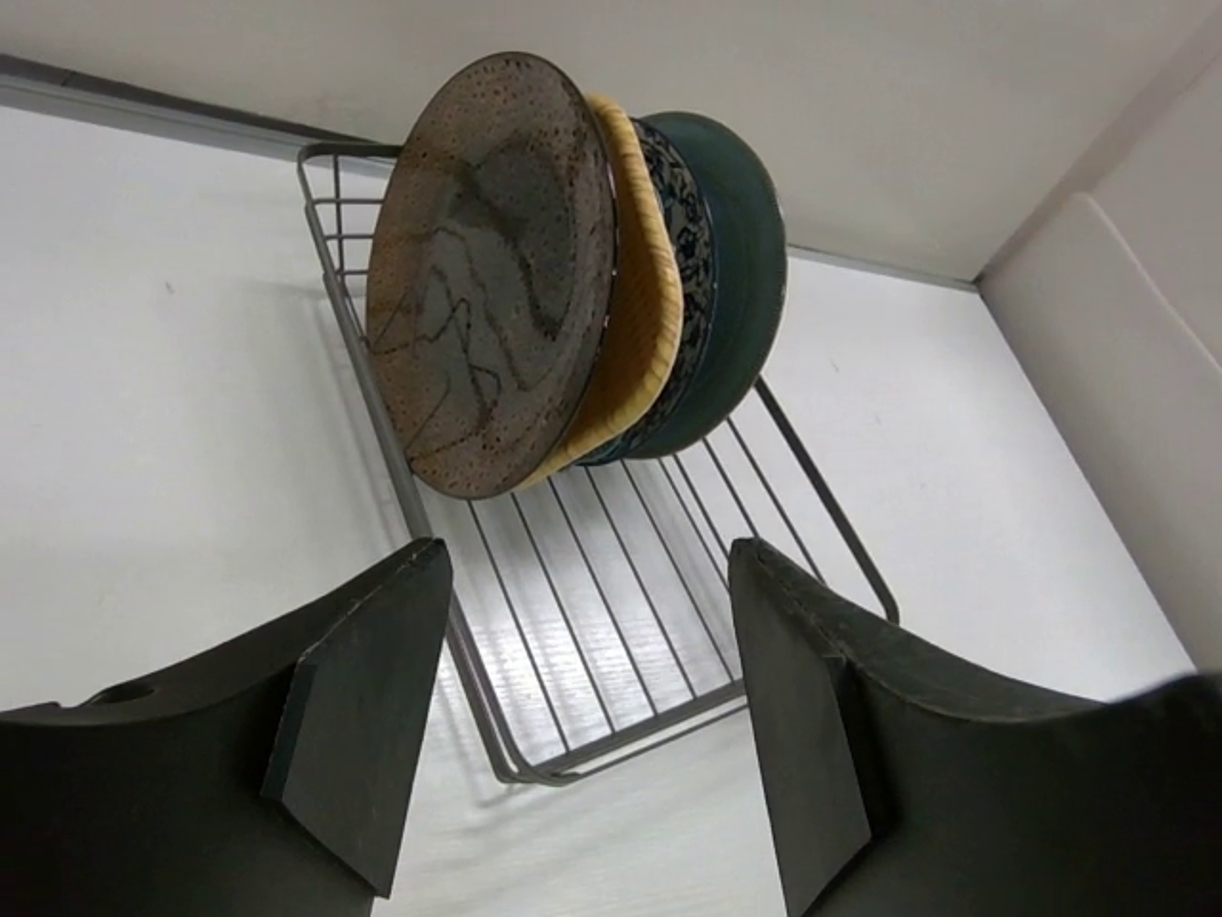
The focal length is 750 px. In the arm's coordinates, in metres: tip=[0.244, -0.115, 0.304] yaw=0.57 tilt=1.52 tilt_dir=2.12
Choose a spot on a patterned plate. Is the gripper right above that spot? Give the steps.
Patterned plate: pixel (682, 211)
Where the gripper would land: (388, 828)
Error right in the picture ≈ 0.083 m
Error up in the picture ≈ 0.278 m
Picture right, in the arm's axes = (cos(yaw), sin(yaw)) = (cos(0.57), sin(0.57)) = (0.842, 0.540)
Picture up, in the arm's axes = (-sin(yaw), cos(yaw)) = (-0.540, 0.842)
Move = error right * picture right + error up * picture up = 0.083 * (0.842, 0.540) + 0.278 * (-0.540, 0.842) = (-0.080, 0.279) m
Target = tip + move = (0.244, -0.115) + (-0.080, 0.279) = (0.164, 0.164) m
Distance to move = sqrt((-0.080)^2 + 0.279^2) = 0.290 m
Lined up (within 0.02 m)? 0.290 >= 0.02, so no
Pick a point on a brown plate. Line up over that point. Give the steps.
Brown plate: pixel (487, 287)
Where the gripper would land: (388, 828)
Error right in the picture ≈ -0.007 m (as if seen from straight overhead; perspective puts the point's pixel right of the landing spot)
Error up in the picture ≈ 0.241 m
Picture right, in the arm's axes = (cos(yaw), sin(yaw)) = (cos(0.57), sin(0.57)) = (0.842, 0.540)
Picture up, in the arm's axes = (-sin(yaw), cos(yaw)) = (-0.540, 0.842)
Move = error right * picture right + error up * picture up = -0.007 * (0.842, 0.540) + 0.241 * (-0.540, 0.842) = (-0.136, 0.199) m
Target = tip + move = (0.244, -0.115) + (-0.136, 0.199) = (0.108, 0.084) m
Distance to move = sqrt((-0.136)^2 + 0.199^2) = 0.241 m
Already lined up (within 0.02 m)? 0.241 >= 0.02, so no
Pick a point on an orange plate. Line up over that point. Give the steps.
Orange plate: pixel (646, 325)
Where the gripper would land: (388, 828)
Error right in the picture ≈ 0.067 m
Error up in the picture ≈ 0.198 m
Picture right, in the arm's axes = (cos(yaw), sin(yaw)) = (cos(0.57), sin(0.57)) = (0.842, 0.540)
Picture up, in the arm's axes = (-sin(yaw), cos(yaw)) = (-0.540, 0.842)
Move = error right * picture right + error up * picture up = 0.067 * (0.842, 0.540) + 0.198 * (-0.540, 0.842) = (-0.051, 0.203) m
Target = tip + move = (0.244, -0.115) + (-0.051, 0.203) = (0.193, 0.088) m
Distance to move = sqrt((-0.051)^2 + 0.203^2) = 0.209 m
Already lined up (within 0.02 m)? 0.209 >= 0.02, so no
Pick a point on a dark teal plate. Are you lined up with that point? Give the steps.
Dark teal plate: pixel (745, 230)
Where the gripper would land: (388, 828)
Error right in the picture ≈ 0.122 m
Error up in the picture ≈ 0.279 m
Picture right, in the arm's axes = (cos(yaw), sin(yaw)) = (cos(0.57), sin(0.57)) = (0.842, 0.540)
Picture up, in the arm's axes = (-sin(yaw), cos(yaw)) = (-0.540, 0.842)
Move = error right * picture right + error up * picture up = 0.122 * (0.842, 0.540) + 0.279 * (-0.540, 0.842) = (-0.048, 0.301) m
Target = tip + move = (0.244, -0.115) + (-0.048, 0.301) = (0.196, 0.186) m
Distance to move = sqrt((-0.048)^2 + 0.301^2) = 0.305 m
Lined up (within 0.02 m)? 0.305 >= 0.02, so no
